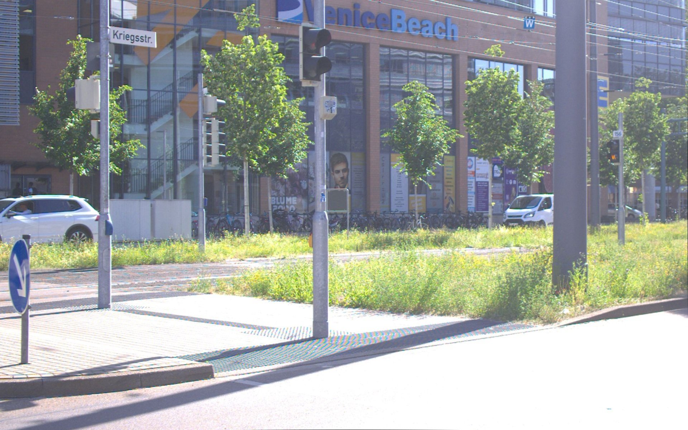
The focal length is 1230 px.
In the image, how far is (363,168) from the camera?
6874 centimetres

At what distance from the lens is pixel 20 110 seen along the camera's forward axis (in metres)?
50.3

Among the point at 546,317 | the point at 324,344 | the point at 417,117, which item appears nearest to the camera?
the point at 324,344

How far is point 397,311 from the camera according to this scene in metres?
15.4

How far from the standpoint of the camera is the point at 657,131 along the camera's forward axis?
50499 millimetres

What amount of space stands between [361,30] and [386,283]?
177 feet

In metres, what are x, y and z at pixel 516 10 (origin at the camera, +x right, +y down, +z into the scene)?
(11.06, -12.59, 77.63)

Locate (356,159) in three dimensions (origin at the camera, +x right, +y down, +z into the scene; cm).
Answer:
(82, -279, 6830)

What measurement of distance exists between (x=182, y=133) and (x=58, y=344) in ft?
161

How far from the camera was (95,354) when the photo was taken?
10459mm

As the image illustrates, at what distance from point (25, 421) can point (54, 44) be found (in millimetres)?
51415

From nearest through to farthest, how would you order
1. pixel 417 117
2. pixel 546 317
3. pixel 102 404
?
pixel 102 404
pixel 546 317
pixel 417 117

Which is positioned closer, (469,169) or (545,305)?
(545,305)

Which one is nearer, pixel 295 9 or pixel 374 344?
pixel 374 344

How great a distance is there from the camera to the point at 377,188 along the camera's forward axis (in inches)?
2731

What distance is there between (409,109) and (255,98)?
2353 cm

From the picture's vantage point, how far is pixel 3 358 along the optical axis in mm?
10061

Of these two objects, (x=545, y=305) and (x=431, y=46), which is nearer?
(x=545, y=305)

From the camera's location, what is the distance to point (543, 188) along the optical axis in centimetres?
6617

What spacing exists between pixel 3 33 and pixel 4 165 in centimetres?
624

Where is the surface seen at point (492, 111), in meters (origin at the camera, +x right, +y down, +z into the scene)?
(5.26, -3.42, 42.71)

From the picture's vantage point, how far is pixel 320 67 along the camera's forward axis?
1216cm

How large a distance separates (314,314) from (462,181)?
5994 centimetres
